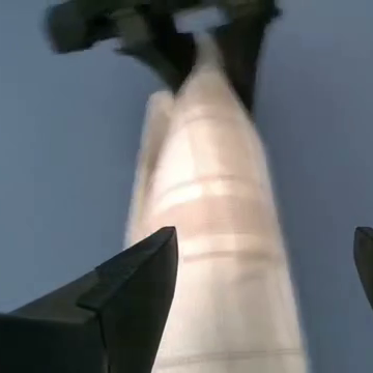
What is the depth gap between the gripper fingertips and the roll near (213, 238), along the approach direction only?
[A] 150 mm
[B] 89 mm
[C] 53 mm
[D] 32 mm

C

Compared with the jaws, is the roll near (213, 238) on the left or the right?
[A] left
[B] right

A

